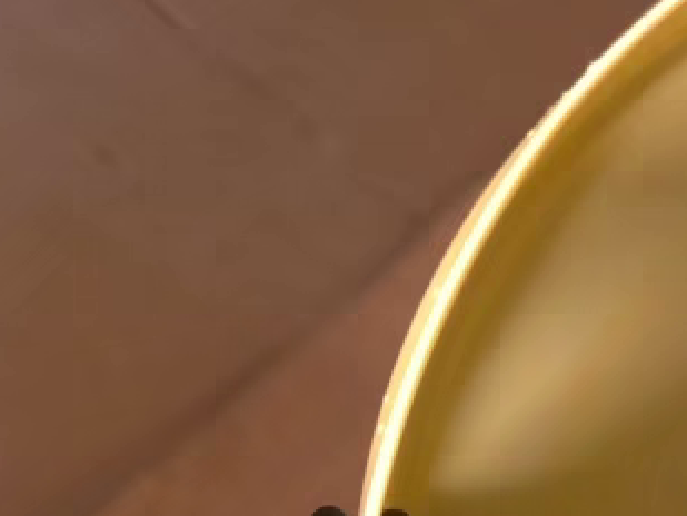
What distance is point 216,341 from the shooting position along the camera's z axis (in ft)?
2.071

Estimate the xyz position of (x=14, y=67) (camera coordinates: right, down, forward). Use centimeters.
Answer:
(-20.2, -11.7, 45.2)

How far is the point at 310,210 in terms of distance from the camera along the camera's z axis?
22.27 inches

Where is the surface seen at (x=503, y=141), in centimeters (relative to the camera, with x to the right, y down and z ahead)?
(12.5, -9.0, 56.3)

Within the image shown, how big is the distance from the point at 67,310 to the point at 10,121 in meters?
0.167

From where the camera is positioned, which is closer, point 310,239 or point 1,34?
point 1,34

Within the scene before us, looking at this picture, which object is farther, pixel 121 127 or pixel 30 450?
pixel 30 450

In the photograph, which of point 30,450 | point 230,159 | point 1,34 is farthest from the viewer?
point 30,450

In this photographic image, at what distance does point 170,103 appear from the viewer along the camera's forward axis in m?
0.488

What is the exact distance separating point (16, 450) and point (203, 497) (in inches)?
7.50

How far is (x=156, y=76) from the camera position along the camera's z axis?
1.560ft

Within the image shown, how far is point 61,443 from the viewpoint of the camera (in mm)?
675

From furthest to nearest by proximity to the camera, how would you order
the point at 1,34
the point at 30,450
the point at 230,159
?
the point at 30,450, the point at 230,159, the point at 1,34

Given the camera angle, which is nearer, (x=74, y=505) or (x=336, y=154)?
(x=336, y=154)

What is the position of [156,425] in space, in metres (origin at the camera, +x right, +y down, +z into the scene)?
(-0.177, 0.160, 0.686)

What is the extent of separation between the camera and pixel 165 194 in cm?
53.0

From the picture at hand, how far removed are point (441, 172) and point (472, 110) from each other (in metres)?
0.055

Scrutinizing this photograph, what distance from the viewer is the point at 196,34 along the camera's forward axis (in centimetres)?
46.3

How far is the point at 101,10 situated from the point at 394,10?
0.604 feet

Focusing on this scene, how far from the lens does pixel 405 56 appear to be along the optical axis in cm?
50.3

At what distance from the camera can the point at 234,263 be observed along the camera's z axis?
1.912ft

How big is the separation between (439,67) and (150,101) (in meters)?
0.200

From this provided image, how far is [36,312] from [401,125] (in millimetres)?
319
